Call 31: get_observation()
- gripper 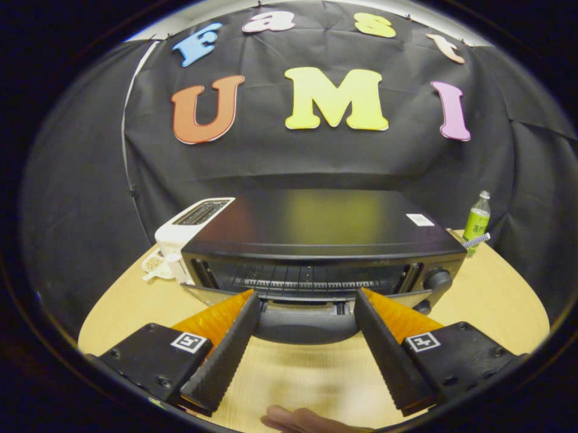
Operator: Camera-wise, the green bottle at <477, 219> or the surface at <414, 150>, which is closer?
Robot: green bottle at <477, 219>
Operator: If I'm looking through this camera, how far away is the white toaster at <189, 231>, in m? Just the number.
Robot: 0.312
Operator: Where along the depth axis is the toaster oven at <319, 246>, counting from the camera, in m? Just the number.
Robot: 0.190
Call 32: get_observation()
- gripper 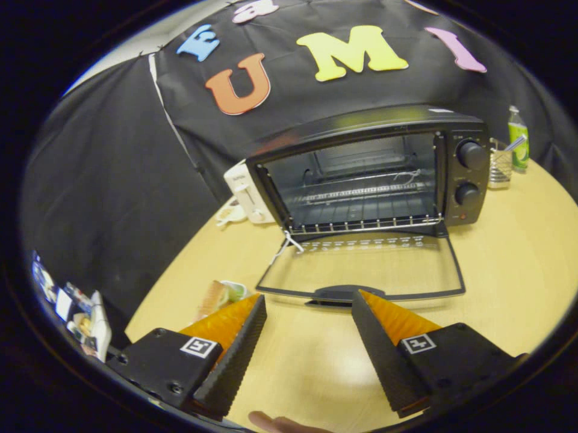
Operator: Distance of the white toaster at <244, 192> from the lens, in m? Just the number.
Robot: 0.439
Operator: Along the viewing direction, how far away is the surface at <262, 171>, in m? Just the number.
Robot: 0.294
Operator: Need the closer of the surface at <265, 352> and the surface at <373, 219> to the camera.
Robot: surface at <265, 352>
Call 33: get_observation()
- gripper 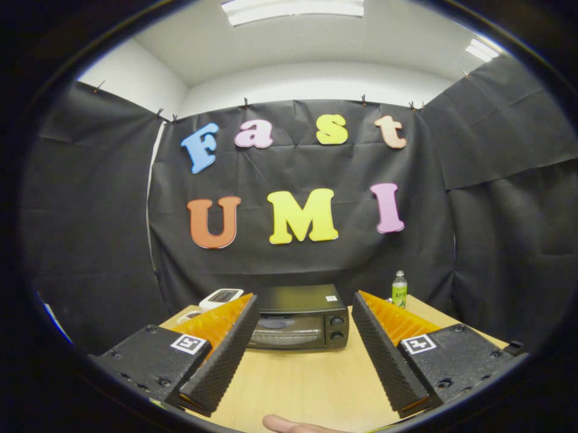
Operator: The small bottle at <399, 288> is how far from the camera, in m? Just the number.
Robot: 0.610
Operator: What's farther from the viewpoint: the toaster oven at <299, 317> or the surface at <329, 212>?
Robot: surface at <329, 212>
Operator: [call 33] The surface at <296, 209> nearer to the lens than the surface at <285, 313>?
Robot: No.
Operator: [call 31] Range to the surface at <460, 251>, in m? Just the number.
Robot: 0.149
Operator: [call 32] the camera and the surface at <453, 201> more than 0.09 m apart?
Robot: Yes.
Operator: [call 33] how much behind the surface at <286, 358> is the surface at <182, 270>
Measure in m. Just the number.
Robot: 0.514
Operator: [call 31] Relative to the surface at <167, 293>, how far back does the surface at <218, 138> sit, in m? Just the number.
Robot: 0.256
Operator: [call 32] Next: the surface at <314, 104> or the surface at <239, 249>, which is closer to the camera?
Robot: surface at <239, 249>
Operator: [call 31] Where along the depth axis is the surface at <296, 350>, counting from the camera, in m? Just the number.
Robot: 0.235
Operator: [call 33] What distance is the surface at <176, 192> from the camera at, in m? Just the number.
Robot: 1.073
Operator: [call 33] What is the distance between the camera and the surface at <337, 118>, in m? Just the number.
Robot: 1.124
